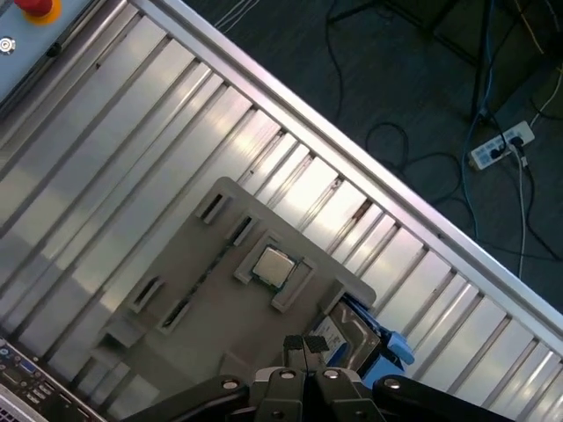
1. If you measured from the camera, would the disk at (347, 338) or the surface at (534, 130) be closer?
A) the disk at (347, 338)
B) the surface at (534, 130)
A
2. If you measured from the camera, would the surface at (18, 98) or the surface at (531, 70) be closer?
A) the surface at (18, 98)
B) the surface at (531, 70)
A
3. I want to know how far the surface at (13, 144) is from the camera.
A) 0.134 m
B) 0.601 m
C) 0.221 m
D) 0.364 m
D
